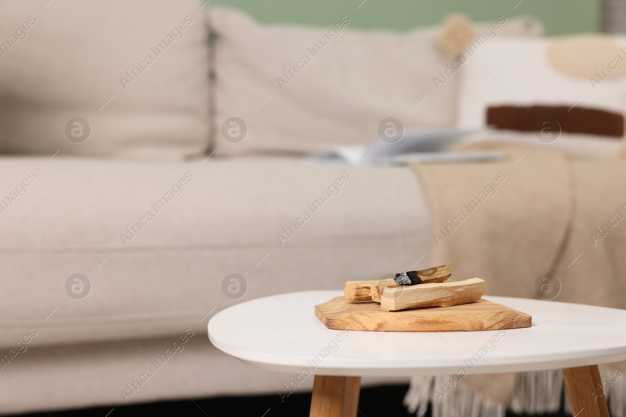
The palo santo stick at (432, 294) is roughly 0.8 inches across.
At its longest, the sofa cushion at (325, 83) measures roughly 28.7 inches.
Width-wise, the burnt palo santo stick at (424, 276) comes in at 0.5 inches.
